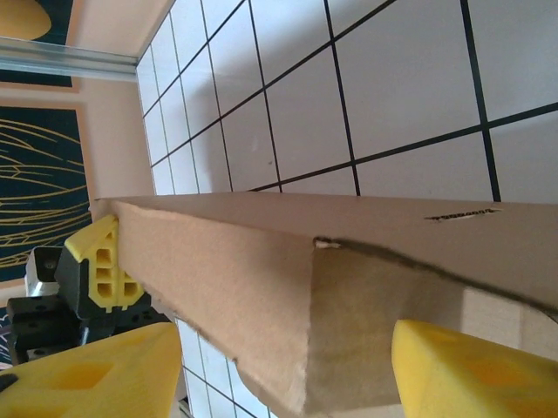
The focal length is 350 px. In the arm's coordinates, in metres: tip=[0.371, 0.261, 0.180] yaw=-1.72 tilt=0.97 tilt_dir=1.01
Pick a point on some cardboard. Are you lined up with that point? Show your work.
Cardboard: pixel (297, 283)
Where the gripper would land if it went straight down: (287, 339)
Gap right in the image ~ 0.002 m
Gap up in the image ~ 0.015 m
Image right, in the arm's axes = (cos(yaw), sin(yaw)) = (cos(-1.72), sin(-1.72)) = (-0.149, -0.989)
Image up, in the arm's axes = (-sin(yaw), cos(yaw)) = (0.989, -0.149)
Move = gap right * image right + gap up * image up = 0.002 * (-0.149, -0.989) + 0.015 * (0.989, -0.149) = (0.015, -0.004) m
Target = tip + move = (0.371, 0.261) + (0.015, -0.004) = (0.386, 0.257) m
Length of the move = sqrt(0.015**2 + (-0.004)**2) = 0.016 m
Lined up (within 0.02 m)? 0.016 < 0.02, so yes
